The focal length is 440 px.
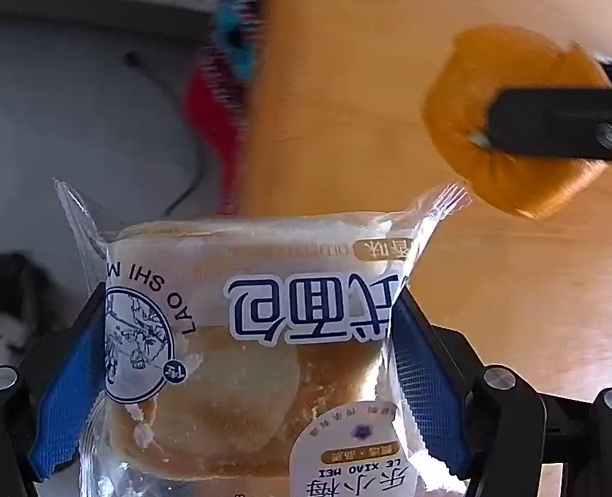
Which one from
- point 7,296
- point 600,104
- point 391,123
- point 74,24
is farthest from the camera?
point 74,24

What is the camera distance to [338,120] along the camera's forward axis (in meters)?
0.208

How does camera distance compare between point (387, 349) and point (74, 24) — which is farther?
point (74, 24)

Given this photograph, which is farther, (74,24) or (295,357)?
(74,24)

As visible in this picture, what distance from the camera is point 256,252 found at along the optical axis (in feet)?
0.326

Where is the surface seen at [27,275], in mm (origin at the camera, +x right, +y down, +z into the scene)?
(-404, 51, 550)

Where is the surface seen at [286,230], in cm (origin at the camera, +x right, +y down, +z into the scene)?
(-0.5, -0.4, 10.3)

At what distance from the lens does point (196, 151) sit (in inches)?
35.69

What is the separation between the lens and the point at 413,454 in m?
0.099

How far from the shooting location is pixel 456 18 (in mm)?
267

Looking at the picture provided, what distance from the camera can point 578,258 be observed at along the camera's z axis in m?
0.229

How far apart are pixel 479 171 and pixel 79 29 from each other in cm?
114.9

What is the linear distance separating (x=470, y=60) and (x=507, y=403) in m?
0.081

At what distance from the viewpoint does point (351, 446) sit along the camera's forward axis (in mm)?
97

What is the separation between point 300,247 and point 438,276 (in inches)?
4.51

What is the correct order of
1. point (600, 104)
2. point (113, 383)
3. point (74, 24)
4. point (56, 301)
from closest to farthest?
point (600, 104) < point (113, 383) < point (56, 301) < point (74, 24)

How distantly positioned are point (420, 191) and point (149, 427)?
163 millimetres

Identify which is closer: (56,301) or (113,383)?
(113,383)

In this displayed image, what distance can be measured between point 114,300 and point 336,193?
4.81 inches

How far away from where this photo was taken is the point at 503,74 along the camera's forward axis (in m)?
0.099

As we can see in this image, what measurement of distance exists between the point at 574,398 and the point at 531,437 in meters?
0.181

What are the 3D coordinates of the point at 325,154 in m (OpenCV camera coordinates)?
(0.009, -0.043, 0.199)

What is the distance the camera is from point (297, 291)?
0.325 feet
